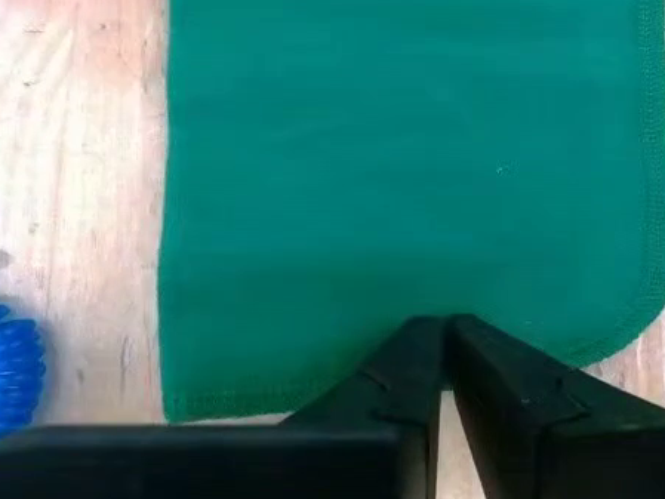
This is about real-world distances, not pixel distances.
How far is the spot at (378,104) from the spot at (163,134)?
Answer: Approximately 2.1in
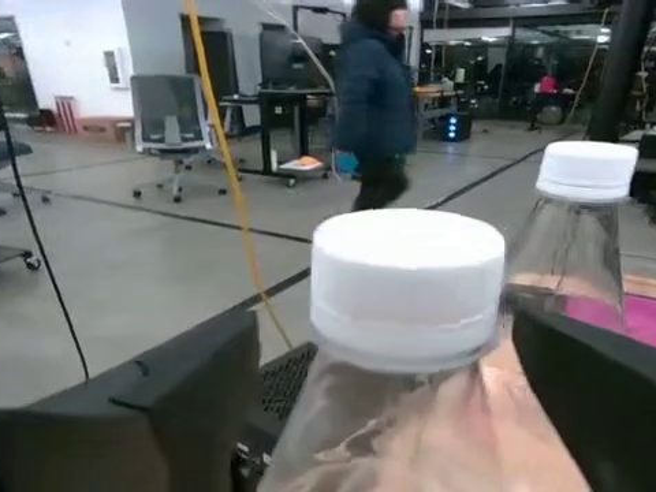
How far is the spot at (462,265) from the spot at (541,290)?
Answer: Approximately 3.9in
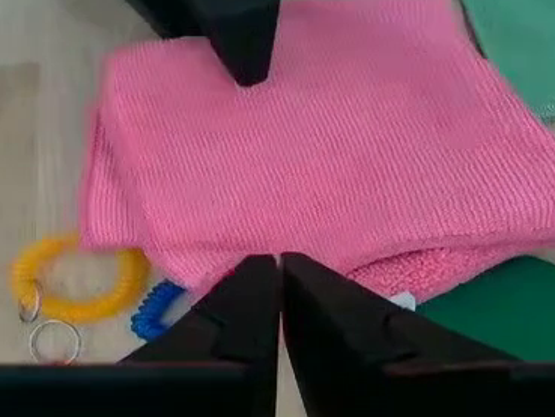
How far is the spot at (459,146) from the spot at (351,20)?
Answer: Approximately 2.6in
